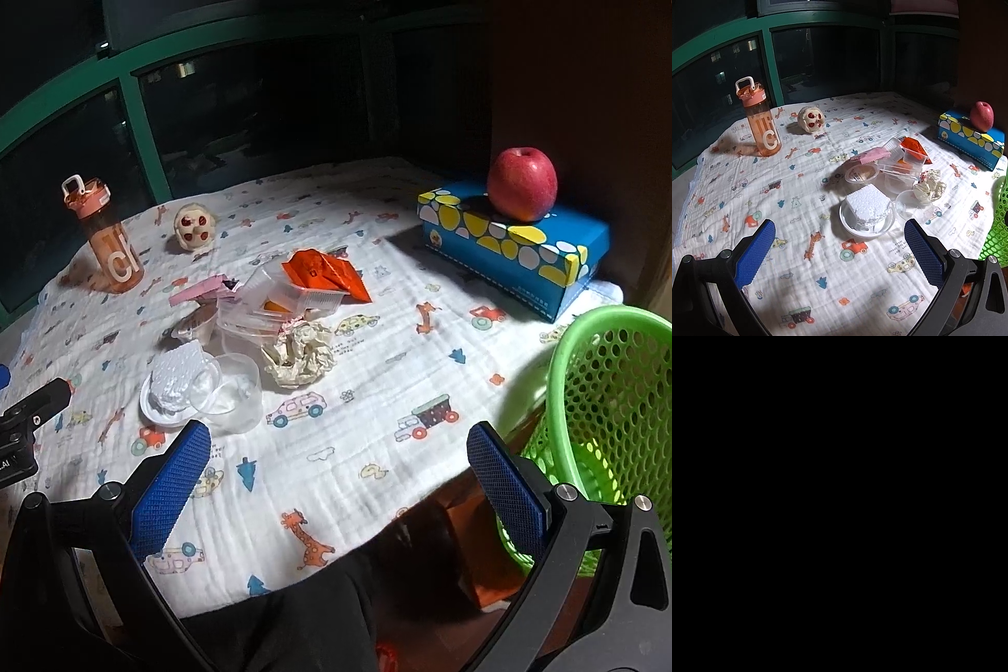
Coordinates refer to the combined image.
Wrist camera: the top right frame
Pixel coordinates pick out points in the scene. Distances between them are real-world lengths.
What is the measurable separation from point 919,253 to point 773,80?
26.33 inches

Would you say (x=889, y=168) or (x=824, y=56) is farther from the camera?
(x=824, y=56)

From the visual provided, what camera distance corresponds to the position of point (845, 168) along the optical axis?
14.54 inches

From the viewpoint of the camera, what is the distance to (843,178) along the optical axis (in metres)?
0.35

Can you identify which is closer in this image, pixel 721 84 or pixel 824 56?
pixel 721 84

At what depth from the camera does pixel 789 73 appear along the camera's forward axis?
55.3 cm

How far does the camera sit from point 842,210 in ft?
0.86

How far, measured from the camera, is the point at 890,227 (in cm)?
23.8

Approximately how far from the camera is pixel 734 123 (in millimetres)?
527

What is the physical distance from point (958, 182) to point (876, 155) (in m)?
0.23

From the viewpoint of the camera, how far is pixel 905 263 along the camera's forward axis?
0.19 metres

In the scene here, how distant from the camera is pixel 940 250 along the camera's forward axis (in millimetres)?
65

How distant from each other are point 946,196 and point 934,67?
0.65 m

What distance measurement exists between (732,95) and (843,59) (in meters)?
0.52

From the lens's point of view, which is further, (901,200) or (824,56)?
(824,56)

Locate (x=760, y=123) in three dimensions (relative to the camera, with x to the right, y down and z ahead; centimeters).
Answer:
(-21.2, -12.0, 37.6)

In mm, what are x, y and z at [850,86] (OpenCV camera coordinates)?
(53, -414, 737)
